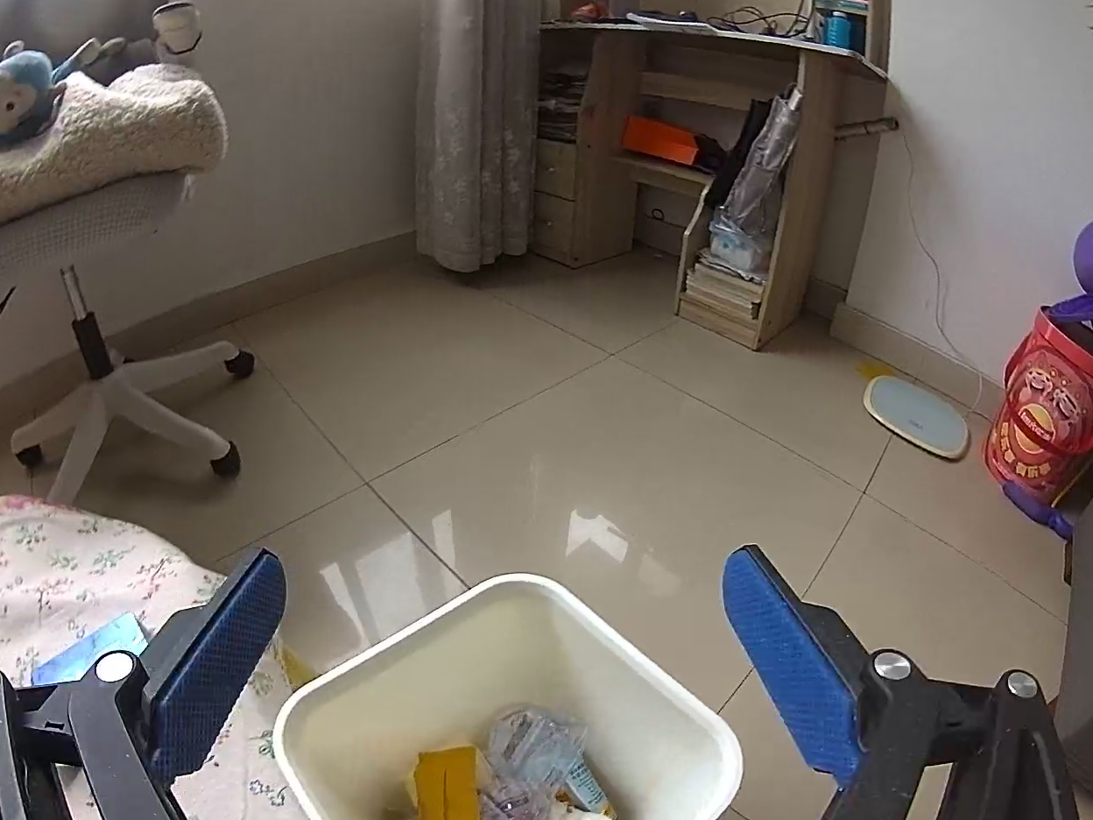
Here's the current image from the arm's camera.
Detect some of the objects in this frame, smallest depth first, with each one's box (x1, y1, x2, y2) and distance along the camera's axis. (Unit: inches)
blue packet: [30, 612, 148, 686], 10.4 in
plastic jar: [823, 11, 852, 49], 33.9 in
white bathroom scale: [864, 375, 970, 460], 37.4 in
clear plastic packaging: [709, 87, 802, 277], 41.8 in
wooden desk: [532, 23, 886, 349], 57.2 in

